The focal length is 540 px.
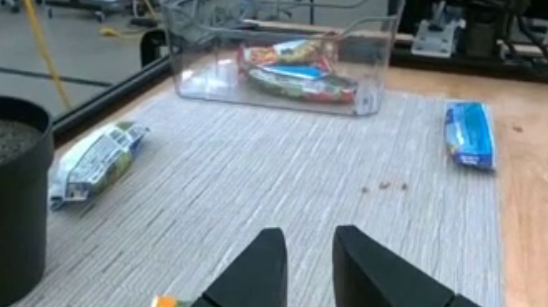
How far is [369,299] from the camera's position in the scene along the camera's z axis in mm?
82

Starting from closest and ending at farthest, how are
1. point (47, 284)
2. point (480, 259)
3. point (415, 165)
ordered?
point (47, 284) < point (480, 259) < point (415, 165)

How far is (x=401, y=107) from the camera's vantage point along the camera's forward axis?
59.2 cm

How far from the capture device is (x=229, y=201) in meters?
0.41

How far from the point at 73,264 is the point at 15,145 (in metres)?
0.09

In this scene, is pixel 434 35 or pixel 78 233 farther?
pixel 434 35

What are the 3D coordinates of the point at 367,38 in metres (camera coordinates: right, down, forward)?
(0.093, -0.114, 0.539)

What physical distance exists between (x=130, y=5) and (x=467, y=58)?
360.4cm

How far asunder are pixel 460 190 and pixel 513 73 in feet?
1.04

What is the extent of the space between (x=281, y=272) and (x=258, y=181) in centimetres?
35.6

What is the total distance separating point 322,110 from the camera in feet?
1.89

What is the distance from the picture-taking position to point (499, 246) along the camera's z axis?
14.58 inches

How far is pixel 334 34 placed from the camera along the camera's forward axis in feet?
1.87

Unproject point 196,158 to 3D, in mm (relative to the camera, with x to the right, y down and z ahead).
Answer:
(-69, 4, 474)

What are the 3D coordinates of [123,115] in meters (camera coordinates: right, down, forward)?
(-0.158, -0.040, 0.557)

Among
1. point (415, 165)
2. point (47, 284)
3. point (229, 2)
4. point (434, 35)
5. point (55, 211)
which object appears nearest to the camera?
point (47, 284)

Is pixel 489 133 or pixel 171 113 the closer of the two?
pixel 489 133

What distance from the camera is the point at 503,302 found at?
321 millimetres

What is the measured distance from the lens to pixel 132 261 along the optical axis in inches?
13.57

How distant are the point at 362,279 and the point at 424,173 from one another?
1.281 ft

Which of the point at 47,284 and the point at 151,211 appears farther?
the point at 151,211

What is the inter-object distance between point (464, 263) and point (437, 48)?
437 millimetres

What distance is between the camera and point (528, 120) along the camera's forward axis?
0.57 m
